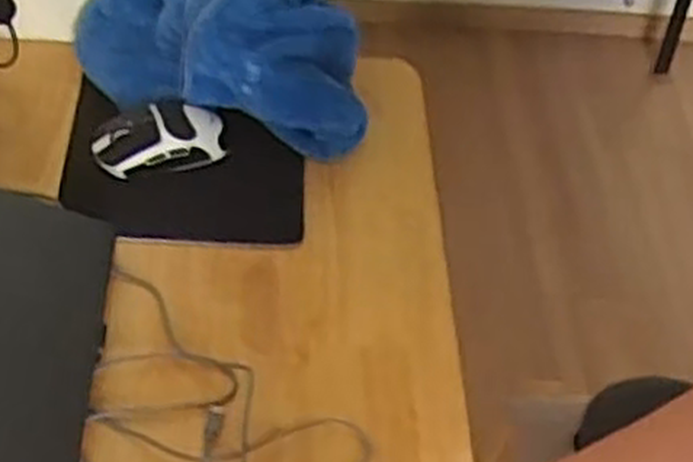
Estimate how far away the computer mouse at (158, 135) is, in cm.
87.4
